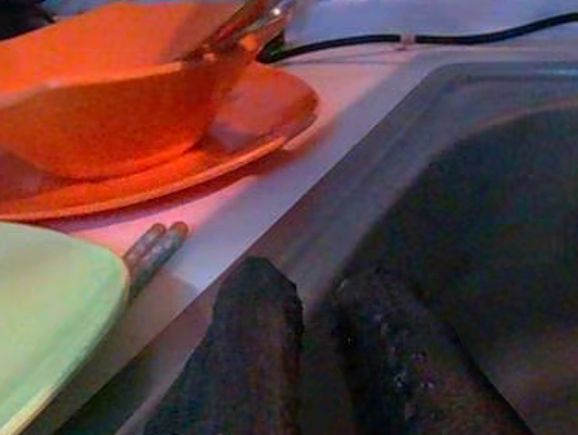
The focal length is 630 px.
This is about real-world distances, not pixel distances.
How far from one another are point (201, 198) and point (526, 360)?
0.731ft

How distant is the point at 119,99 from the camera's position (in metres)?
0.25

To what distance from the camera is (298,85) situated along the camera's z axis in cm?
35.1

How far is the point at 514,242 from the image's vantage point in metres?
0.33

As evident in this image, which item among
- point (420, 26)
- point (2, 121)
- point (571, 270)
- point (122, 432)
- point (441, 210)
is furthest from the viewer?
point (420, 26)

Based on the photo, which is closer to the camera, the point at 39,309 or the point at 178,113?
the point at 39,309

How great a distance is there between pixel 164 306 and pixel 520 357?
246 millimetres

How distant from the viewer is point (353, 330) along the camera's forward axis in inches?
3.33

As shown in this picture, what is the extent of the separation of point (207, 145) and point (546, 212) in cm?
18.5

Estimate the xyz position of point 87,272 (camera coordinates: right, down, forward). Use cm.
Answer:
(-6.3, 1.7, 19.2)

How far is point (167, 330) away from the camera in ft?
0.64

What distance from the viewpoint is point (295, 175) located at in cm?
29.7

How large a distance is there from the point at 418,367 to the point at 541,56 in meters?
0.38

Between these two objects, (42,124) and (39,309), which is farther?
(42,124)

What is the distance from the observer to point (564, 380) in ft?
1.21

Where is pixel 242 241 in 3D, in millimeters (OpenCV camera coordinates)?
(-19, 10, 245)

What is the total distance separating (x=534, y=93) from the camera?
348mm

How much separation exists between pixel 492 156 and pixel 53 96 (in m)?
0.21

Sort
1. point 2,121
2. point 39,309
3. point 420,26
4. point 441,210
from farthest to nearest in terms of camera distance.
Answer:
1. point 420,26
2. point 441,210
3. point 2,121
4. point 39,309

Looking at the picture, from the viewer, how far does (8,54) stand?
1.205 feet

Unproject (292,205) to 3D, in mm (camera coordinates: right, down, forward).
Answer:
(1, -5, 269)

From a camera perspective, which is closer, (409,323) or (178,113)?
(409,323)

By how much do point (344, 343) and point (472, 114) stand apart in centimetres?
27.3
